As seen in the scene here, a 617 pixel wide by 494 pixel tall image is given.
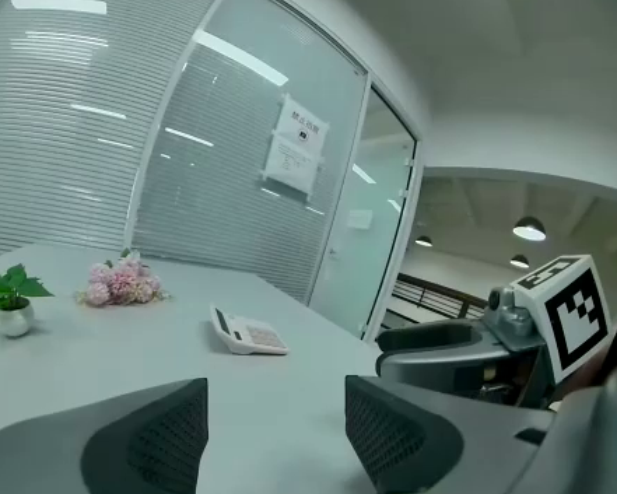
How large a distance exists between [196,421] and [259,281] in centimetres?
89.2

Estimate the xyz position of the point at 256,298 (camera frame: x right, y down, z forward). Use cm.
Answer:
(-17.0, 17.0, 66.6)

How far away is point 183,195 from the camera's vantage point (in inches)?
33.23

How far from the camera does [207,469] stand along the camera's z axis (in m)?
0.108

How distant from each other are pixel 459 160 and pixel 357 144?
1.334 meters

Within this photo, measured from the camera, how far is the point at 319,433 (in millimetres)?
194

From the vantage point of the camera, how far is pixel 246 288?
752mm

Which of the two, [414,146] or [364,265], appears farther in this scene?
[414,146]

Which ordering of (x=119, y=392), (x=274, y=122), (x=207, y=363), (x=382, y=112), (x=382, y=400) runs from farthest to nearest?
1. (x=382, y=112)
2. (x=274, y=122)
3. (x=207, y=363)
4. (x=119, y=392)
5. (x=382, y=400)

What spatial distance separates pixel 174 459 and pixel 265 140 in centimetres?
121.0

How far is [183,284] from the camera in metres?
0.579

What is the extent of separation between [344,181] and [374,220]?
2.136ft

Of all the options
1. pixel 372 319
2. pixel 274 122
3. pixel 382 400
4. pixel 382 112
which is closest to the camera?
pixel 382 400

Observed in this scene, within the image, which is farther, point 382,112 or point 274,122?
point 382,112

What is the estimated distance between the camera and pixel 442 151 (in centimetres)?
213.6

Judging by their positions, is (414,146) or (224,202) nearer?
(224,202)

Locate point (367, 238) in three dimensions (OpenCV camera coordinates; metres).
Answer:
(0.536, -0.082, 1.938)

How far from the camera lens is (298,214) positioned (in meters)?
1.274

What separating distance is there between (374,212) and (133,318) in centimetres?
195.6

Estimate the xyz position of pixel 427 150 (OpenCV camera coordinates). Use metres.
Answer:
(1.352, -1.111, 2.238)

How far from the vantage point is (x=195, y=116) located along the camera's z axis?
2.678 ft

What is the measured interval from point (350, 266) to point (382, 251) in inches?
19.69

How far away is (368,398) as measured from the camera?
0.066 meters
